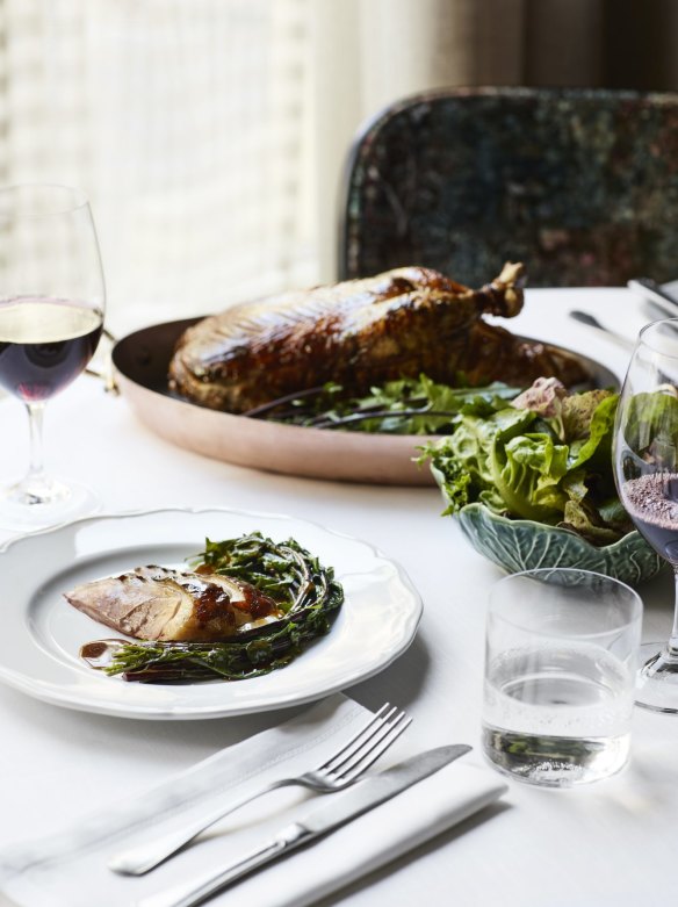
(1) how wide the drinking glass at (560, 675) is (inches)? A rough figure will do.
Solution: 3
(2) How long is it, the roast duck at (361, 340) (inches)? A rough figure will do.
Solution: 12
(3) Actual length of the drinking glass at (560, 675), please. [inches] A rough figure will do.
Solution: 4
